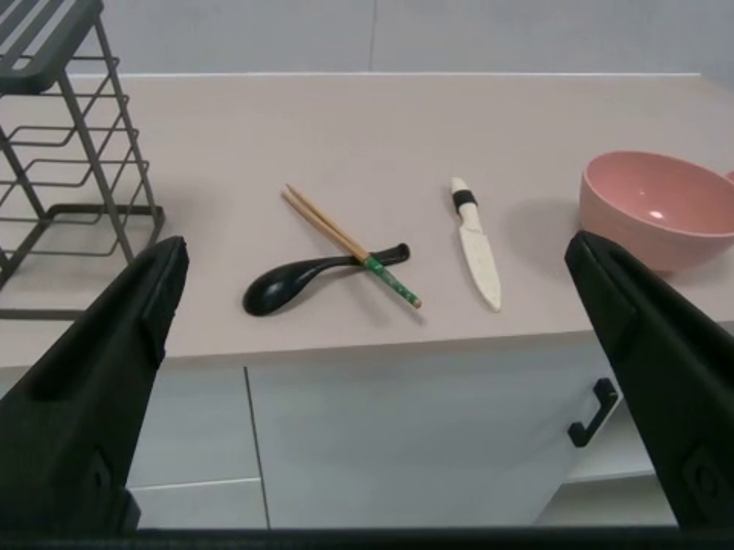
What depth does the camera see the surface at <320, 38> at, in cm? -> about 80.9 cm
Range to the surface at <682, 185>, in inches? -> about 20.4 in
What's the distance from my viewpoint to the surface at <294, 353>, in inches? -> about 15.2 in
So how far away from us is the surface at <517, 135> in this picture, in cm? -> about 70.4 cm
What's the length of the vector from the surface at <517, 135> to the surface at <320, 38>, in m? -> about 0.357 m
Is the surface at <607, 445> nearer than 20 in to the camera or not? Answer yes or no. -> no
